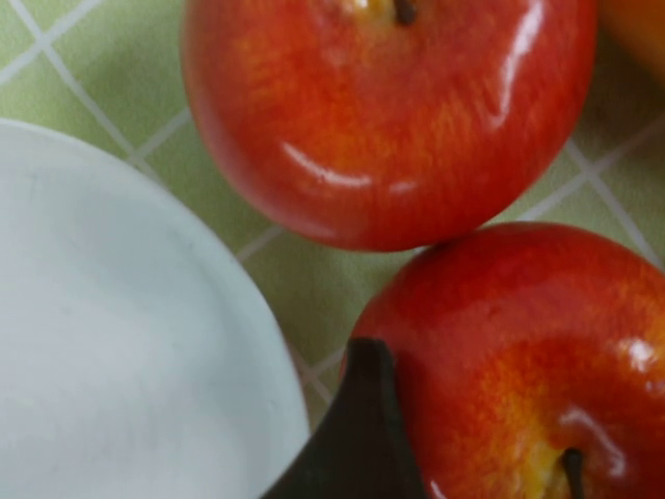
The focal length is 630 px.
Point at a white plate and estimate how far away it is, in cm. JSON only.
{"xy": [149, 379], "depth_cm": 18.5}
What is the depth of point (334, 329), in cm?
18.0
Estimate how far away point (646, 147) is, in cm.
16.5
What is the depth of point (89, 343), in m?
0.18
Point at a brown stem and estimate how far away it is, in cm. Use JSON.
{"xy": [574, 457], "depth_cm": 11.1}
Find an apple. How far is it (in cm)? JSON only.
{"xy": [379, 125], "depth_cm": 10.6}
